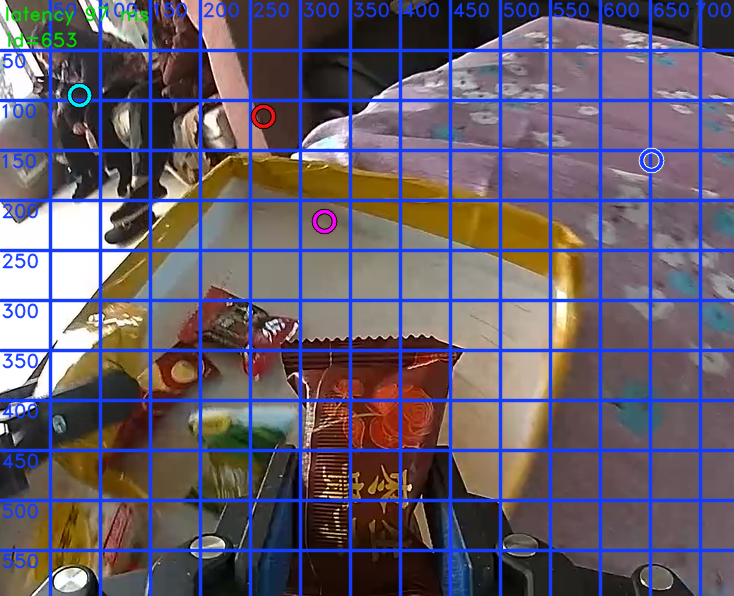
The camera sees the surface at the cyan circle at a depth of 177.6 cm.
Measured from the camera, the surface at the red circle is 125.9 cm away.
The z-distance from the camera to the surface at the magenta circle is 28.0 cm.
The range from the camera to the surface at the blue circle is 29.0 cm.
